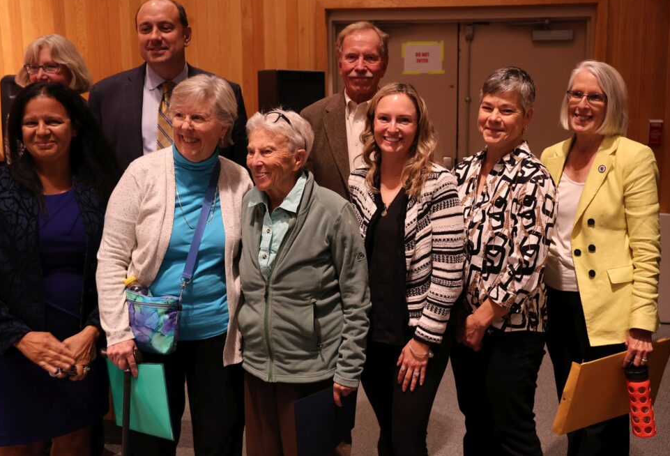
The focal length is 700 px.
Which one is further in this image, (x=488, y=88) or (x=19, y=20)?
(x=19, y=20)

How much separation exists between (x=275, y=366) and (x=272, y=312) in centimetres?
18

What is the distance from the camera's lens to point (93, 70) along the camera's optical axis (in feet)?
18.3

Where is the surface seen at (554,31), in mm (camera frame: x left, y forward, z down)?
(-1680, 5330, -1501)

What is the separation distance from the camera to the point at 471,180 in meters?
2.40

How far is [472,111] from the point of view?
557cm

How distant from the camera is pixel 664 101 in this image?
16.9ft

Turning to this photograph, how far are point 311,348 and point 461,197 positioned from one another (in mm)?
725

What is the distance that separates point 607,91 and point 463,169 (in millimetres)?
568

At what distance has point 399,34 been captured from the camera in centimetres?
549

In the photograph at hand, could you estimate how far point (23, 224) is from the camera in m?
2.27

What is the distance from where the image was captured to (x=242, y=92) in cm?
553

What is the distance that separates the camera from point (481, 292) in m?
2.32

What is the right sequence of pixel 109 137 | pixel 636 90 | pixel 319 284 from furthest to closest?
1. pixel 636 90
2. pixel 109 137
3. pixel 319 284

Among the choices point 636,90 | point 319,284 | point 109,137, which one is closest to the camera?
point 319,284

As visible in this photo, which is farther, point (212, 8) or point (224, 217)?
point (212, 8)

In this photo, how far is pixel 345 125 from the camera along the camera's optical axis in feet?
9.46

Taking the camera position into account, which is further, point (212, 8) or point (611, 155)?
point (212, 8)

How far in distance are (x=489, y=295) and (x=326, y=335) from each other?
548 millimetres

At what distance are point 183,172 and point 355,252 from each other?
2.09ft

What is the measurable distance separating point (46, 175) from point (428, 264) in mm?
1336

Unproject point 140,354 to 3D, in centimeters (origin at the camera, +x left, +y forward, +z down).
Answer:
(64, 230, 42)

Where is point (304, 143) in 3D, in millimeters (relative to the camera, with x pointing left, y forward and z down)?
(101, 2286, -279)
